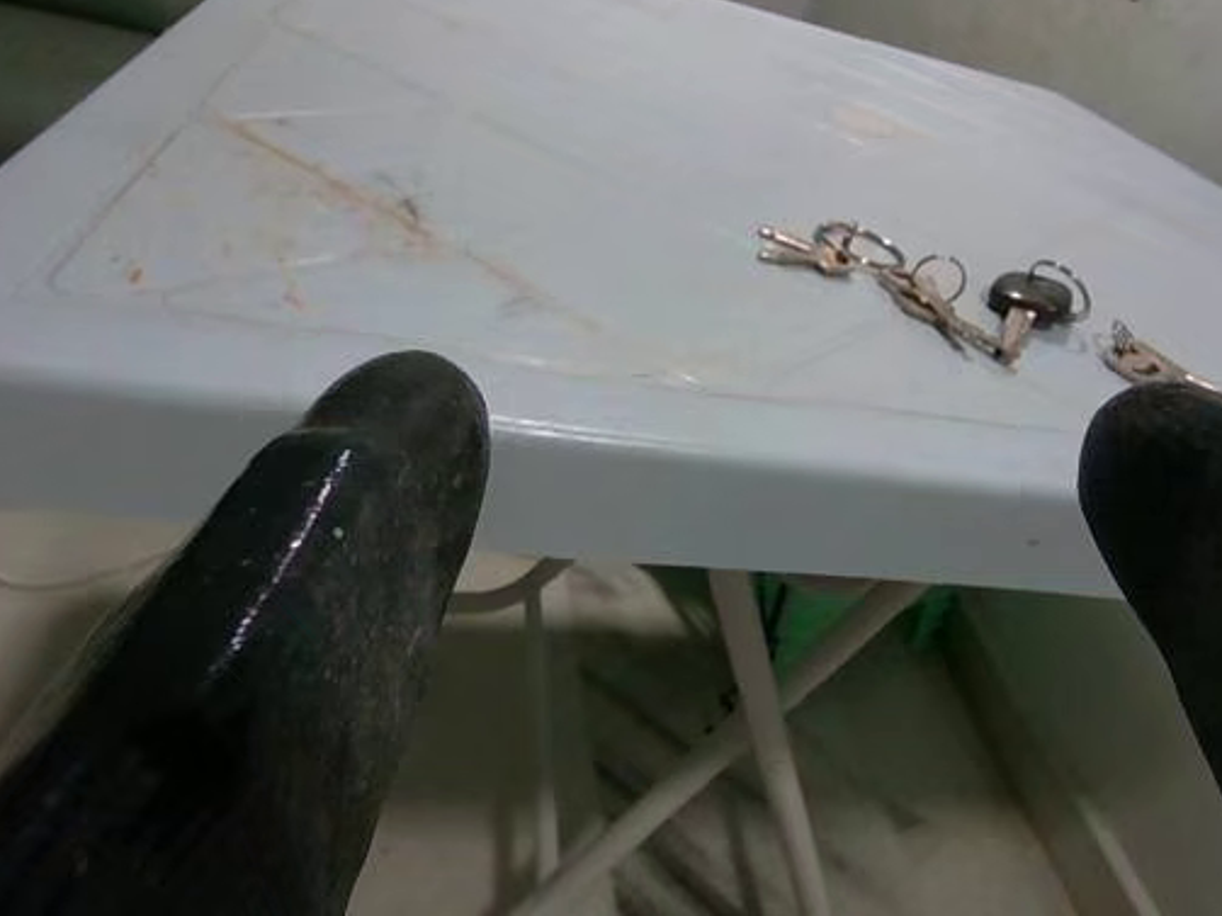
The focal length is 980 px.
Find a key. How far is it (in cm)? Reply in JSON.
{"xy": [1031, 302], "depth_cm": 40.7}
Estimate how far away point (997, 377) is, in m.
0.361
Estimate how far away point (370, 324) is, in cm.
27.3
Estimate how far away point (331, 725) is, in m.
0.066
